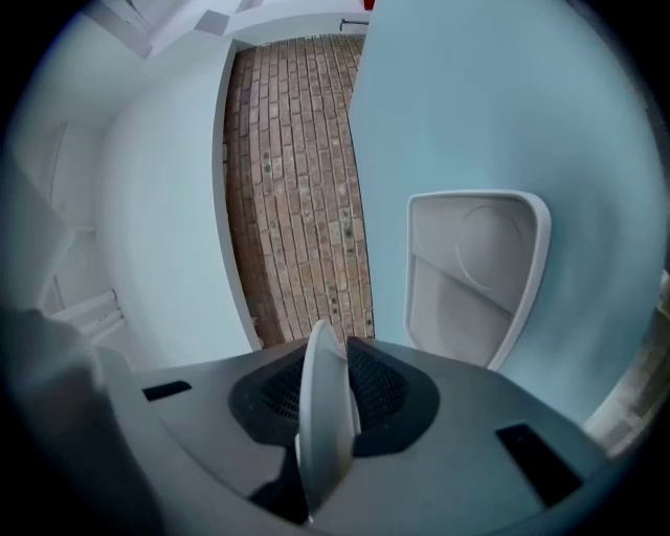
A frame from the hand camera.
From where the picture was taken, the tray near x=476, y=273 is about 154 mm away.
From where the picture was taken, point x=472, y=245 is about 156 mm away.
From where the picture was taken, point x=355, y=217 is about 784 mm away.
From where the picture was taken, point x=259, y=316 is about 873 mm away.
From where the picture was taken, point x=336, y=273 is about 840 mm away.
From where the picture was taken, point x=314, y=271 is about 833 mm away.
